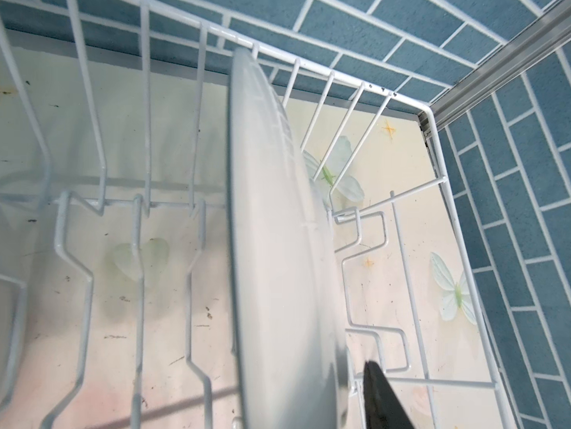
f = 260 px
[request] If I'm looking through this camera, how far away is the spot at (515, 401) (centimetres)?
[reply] 35.3 cm from the camera.
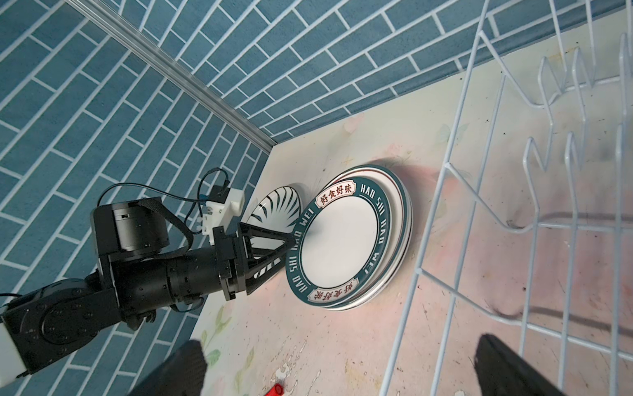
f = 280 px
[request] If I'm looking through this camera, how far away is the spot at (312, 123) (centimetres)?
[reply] 71.9 cm from the camera.
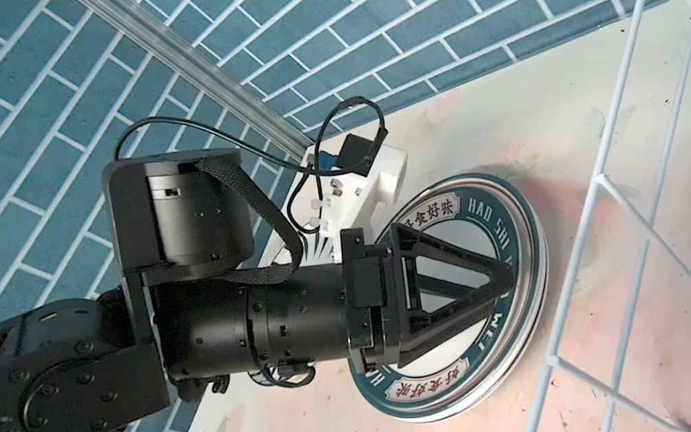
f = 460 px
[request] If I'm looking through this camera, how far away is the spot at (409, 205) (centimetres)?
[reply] 44.5 cm from the camera.
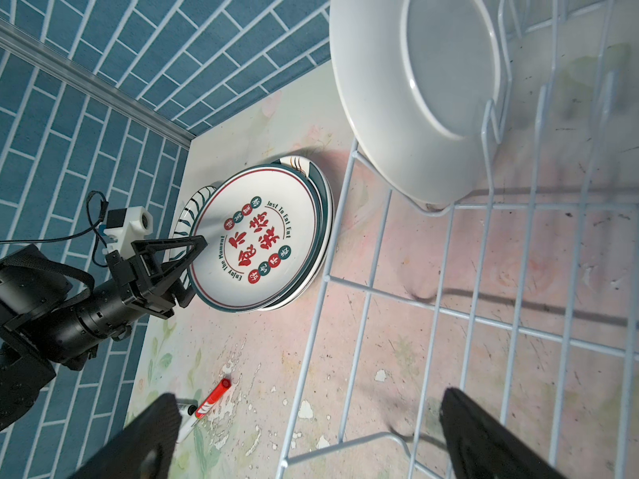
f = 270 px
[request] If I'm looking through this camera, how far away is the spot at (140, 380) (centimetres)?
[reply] 55.1 cm from the camera.
